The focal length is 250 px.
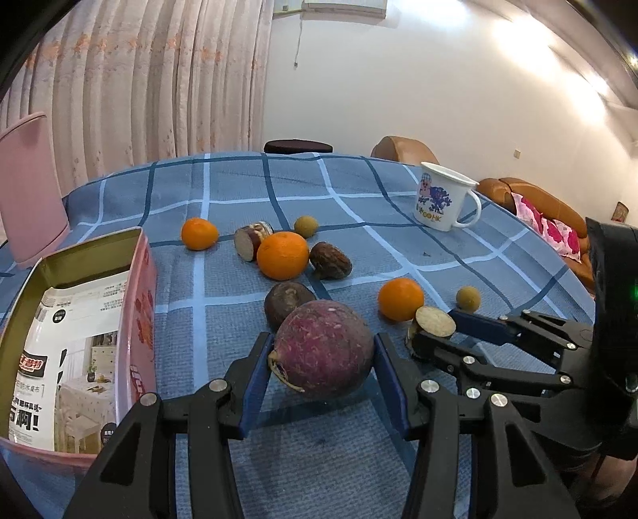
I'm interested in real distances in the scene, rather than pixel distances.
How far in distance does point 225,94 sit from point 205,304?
6.959 feet

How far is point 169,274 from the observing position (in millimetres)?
206

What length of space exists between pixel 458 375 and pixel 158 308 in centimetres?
22.3

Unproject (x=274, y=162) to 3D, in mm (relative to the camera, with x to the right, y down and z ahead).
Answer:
(-83, -202, 401)

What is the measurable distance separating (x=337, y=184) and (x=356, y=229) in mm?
149

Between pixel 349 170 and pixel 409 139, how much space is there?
1.292 meters

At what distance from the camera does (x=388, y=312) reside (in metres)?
0.184

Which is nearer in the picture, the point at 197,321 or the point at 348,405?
the point at 348,405

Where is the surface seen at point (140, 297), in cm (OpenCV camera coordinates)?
(-13.0, 1.6, 14.1)

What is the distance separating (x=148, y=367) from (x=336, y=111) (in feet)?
8.627

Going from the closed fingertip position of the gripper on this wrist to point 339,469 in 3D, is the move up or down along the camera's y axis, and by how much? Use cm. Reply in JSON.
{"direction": "down", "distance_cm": 6.9}

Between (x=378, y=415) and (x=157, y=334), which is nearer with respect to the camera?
(x=378, y=415)

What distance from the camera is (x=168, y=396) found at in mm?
118

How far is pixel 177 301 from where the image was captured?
0.592 ft

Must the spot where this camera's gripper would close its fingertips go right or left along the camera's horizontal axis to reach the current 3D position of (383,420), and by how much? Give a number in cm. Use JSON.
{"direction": "right", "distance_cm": 3.8}

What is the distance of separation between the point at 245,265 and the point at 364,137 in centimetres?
248.0

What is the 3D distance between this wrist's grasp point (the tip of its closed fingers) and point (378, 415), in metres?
0.062

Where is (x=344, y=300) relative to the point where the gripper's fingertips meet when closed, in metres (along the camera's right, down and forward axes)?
(0.020, -0.013, 0.080)

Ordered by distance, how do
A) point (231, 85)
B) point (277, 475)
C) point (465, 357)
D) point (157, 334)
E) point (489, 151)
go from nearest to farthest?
point (277, 475)
point (465, 357)
point (157, 334)
point (231, 85)
point (489, 151)

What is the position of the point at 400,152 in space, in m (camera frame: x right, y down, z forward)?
(0.463, -0.724, 1.265)

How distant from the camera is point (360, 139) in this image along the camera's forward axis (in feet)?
7.319

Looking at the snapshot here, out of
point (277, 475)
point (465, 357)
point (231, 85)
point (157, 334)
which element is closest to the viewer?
point (277, 475)

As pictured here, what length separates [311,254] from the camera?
21.5cm

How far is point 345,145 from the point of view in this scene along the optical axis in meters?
2.293

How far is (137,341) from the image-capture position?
11.4 centimetres

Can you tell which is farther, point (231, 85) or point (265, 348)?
point (231, 85)

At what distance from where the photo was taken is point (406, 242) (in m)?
0.308
